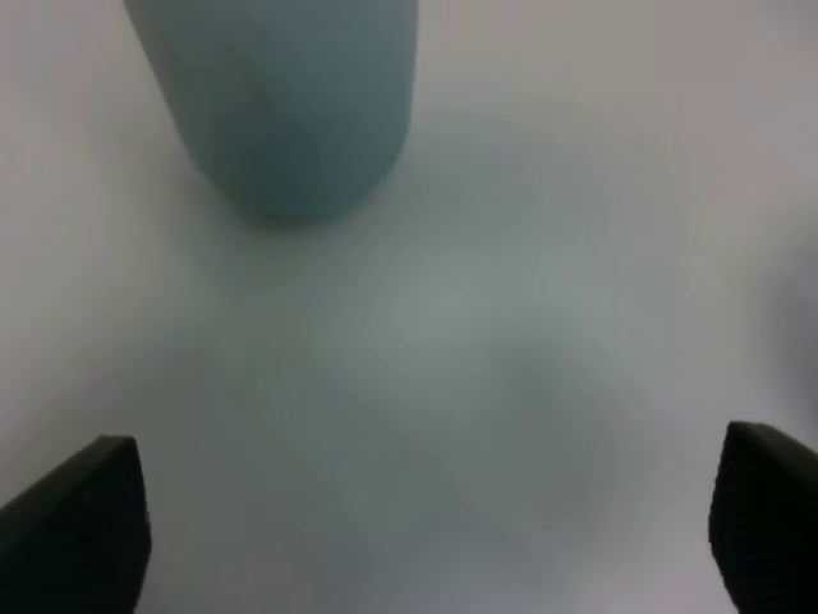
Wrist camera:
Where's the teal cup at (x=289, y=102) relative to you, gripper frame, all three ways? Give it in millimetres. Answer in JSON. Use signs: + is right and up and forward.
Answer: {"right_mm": -31, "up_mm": 51, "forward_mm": 81}
